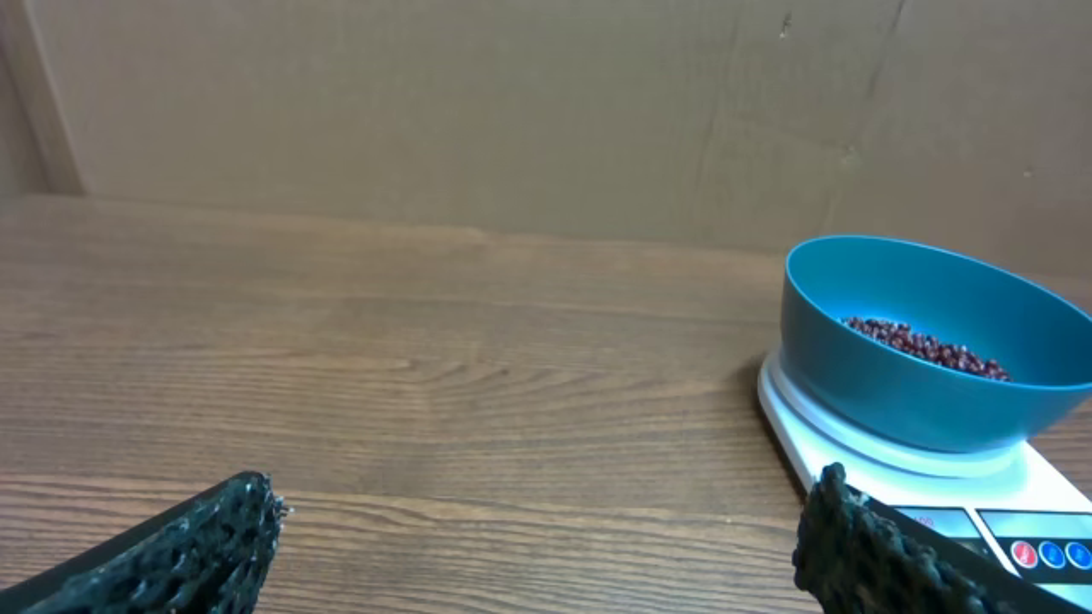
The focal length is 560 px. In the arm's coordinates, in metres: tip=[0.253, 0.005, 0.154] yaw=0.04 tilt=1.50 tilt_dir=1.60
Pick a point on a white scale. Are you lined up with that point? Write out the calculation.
White scale: pixel (995, 500)
Going straight down, the gripper lands: below the picture
Gap right in the picture ≈ 0.258 m
Gap up in the picture ≈ 0.139 m
Picture right, in the arm's axes = (cos(yaw), sin(yaw)) = (cos(0.04), sin(0.04)) = (0.999, 0.040)
Picture up, in the arm's axes = (-sin(yaw), cos(yaw)) = (-0.040, 0.999)
Move = gap right · picture right + gap up · picture up = 0.258 · (0.999, 0.040) + 0.139 · (-0.040, 0.999) = (0.252, 0.149) m
Goal = tip + move = (0.253, 0.005) + (0.252, 0.149) = (0.505, 0.154) m
Length of the move = √(0.252² + 0.149²) = 0.293 m
Lined up (within 0.02 m)? 0.293 ≥ 0.02, so no
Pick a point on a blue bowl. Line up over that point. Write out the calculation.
Blue bowl: pixel (946, 410)
Going straight down, the gripper lands: below the picture
Gap right in the picture ≈ 0.205 m
Gap up in the picture ≈ 0.143 m
Picture right, in the arm's axes = (cos(yaw), sin(yaw)) = (cos(0.04), sin(0.04)) = (0.999, 0.040)
Picture up, in the arm's axes = (-sin(yaw), cos(yaw)) = (-0.040, 0.999)
Move = gap right · picture right + gap up · picture up = 0.205 · (0.999, 0.040) + 0.143 · (-0.040, 0.999) = (0.199, 0.151) m
Goal = tip + move = (0.253, 0.005) + (0.199, 0.151) = (0.452, 0.156) m
Length of the move = √(0.199² + 0.151²) = 0.250 m
Lined up before moving (within 0.02 m)? 0.250 ≥ 0.02, so no
